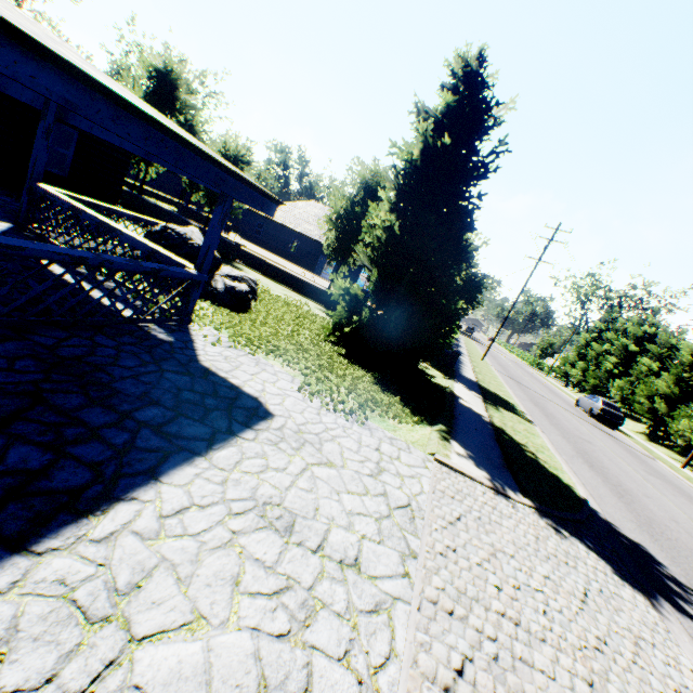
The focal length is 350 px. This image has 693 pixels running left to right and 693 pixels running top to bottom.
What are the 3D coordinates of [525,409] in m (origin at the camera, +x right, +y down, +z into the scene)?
(8.25, 2.92, 15.95)

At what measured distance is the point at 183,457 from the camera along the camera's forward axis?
3.51m

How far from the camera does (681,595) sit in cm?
550

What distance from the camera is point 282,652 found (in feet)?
7.43

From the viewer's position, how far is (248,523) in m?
3.10

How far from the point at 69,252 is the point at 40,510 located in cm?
329

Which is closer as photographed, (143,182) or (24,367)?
(24,367)

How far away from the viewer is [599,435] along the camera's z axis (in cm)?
1864

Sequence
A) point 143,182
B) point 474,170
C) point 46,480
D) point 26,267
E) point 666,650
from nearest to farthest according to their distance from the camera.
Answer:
point 46,480
point 666,650
point 26,267
point 474,170
point 143,182

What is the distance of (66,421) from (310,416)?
3.15 meters

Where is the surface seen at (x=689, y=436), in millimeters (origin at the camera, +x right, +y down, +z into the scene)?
(22733, 5997, 22984)

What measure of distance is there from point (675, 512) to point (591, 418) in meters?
17.5

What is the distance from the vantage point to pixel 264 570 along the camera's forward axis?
275 centimetres

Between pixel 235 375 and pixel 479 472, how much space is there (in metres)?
4.66

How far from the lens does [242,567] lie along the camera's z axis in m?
2.69

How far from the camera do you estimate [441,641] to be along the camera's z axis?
284 centimetres

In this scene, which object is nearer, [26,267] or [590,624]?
[590,624]

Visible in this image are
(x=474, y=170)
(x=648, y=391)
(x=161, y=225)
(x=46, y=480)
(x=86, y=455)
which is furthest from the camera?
(x=648, y=391)

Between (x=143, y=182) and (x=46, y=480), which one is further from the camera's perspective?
(x=143, y=182)

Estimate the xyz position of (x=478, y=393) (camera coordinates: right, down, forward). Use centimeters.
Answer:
(521, 187, 1373)

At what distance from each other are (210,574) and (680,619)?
6.38m

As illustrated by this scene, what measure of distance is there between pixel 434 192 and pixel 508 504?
920cm

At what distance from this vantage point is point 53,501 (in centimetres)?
252
